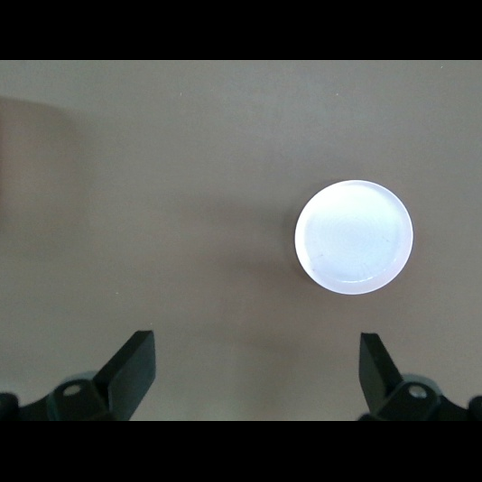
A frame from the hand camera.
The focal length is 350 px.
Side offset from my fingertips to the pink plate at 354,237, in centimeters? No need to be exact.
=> right: 13
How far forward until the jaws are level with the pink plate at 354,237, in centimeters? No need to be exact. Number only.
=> 40
